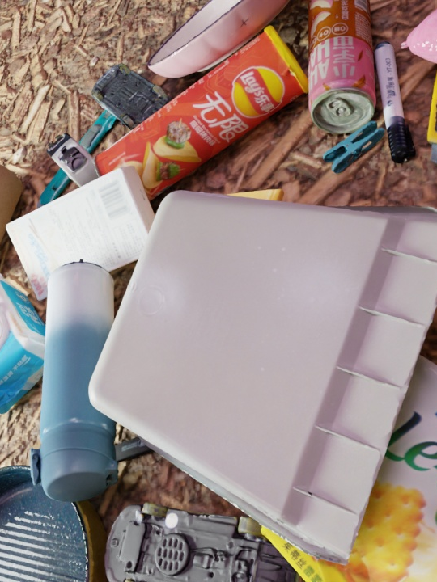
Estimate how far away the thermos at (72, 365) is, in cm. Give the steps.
Opposite edges: (75, 262), (75, 501)
Actual span across the line of sight ≈ 20.7 cm
Span in pixels = 501 − 262 = 239 px
Focal length ≈ 740 px
Distance from the camera = focal length × actual span / span in pixels = 740 × 20.7 / 239 = 64.1 cm
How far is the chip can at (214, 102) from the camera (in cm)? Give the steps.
Opposite edges: (100, 174), (280, 39)
Actual span across the line of sight ≈ 21.8 cm
Span in pixels = √((280 − 100)² + (174 − 39)²) = 225 px
Distance from the camera = focal length × actual span / span in pixels = 740 × 21.8 / 225 = 71.7 cm
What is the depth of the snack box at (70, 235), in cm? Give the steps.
Opposite edges: (21, 264), (151, 206)
Actual span across the line of sight ≈ 13.9 cm
Span in pixels = √((151 − 21)² + (264 − 206)²) = 142 px
Distance from the camera = focal length × actual span / span in pixels = 740 × 13.9 / 142 = 72.4 cm
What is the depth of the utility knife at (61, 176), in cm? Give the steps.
Opposite edges: (110, 113), (41, 205)
Actual span across the line of sight ≈ 13.2 cm
Span in pixels = √((110 − 41)² + (205 − 113)²) = 115 px
Distance from the camera = focal length × actual span / span in pixels = 740 × 13.2 / 115 = 84.9 cm
